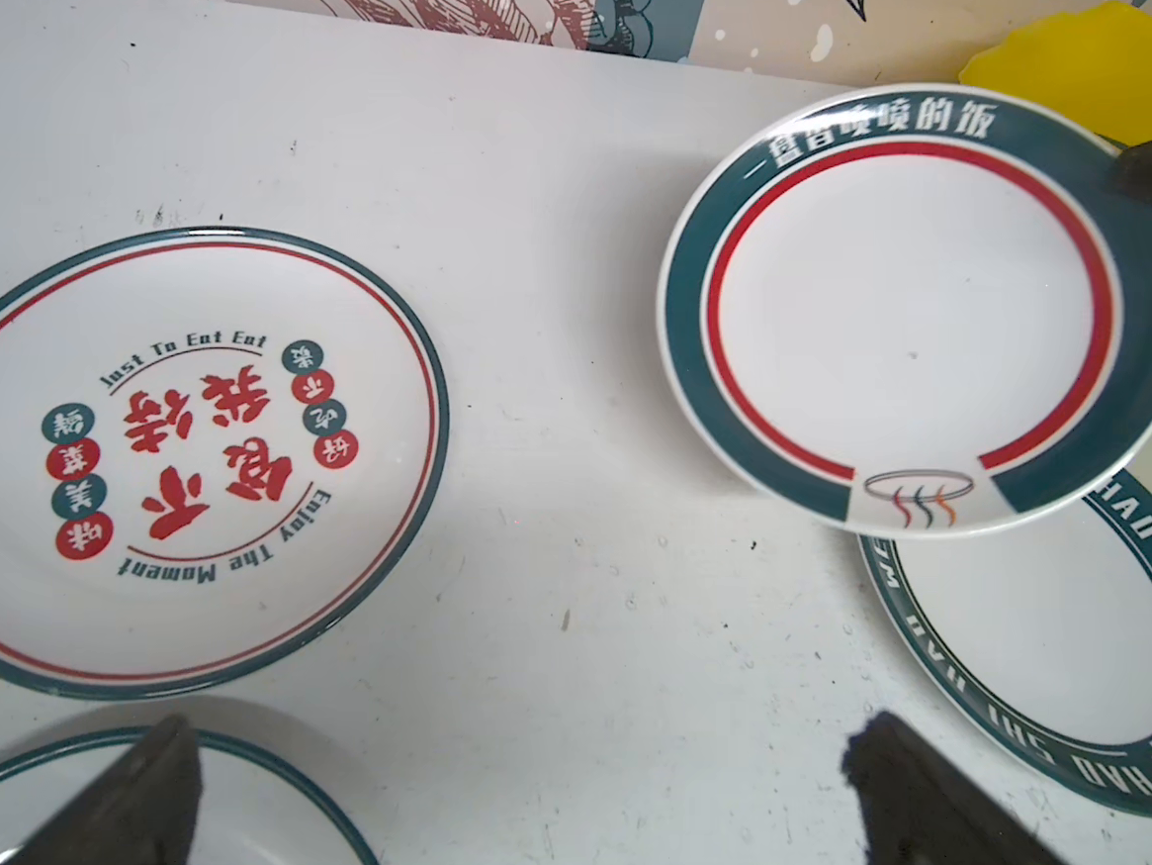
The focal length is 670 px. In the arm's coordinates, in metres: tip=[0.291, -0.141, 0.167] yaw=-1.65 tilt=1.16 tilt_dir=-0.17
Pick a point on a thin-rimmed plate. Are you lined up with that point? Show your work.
Thin-rimmed plate: pixel (276, 855)
Spot straight below the gripper: (426, 862)
Gap right in the picture ≈ -0.045 m
Gap up in the picture ≈ 0.000 m
Picture right, in the arm's axes = (cos(yaw), sin(yaw)) = (cos(-1.65), sin(-1.65)) = (-0.079, -0.997)
Picture up, in the arm's axes = (-sin(yaw), cos(yaw)) = (0.997, -0.079)
Move = gap right × picture right + gap up × picture up = -0.045 × (-0.079, -0.997) + 0.000 × (0.997, -0.079) = (0.004, 0.045) m
Goal = tip + move = (0.291, -0.141) + (0.004, 0.045) = (0.295, -0.096) m
Distance to move = √(0.004² + 0.045²) = 0.045 m
Lined up (within 0.02 m)? 0.045 ≥ 0.02, so no
